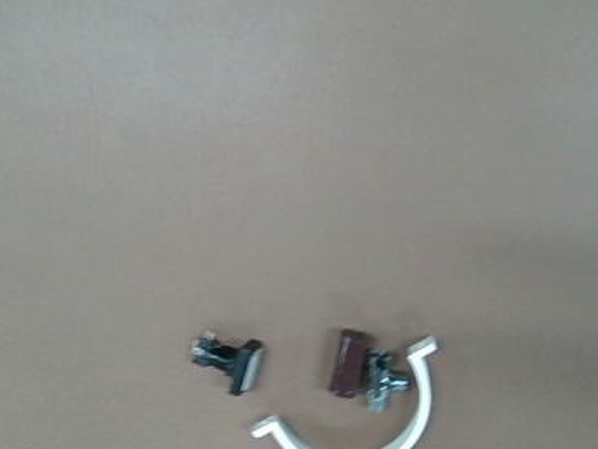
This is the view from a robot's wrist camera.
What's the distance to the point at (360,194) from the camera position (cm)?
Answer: 60.7
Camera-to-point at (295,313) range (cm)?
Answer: 62.8
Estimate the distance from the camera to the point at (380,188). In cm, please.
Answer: 60.5
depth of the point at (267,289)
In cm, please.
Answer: 62.8
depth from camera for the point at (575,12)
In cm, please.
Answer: 56.8
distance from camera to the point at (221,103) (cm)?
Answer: 60.9
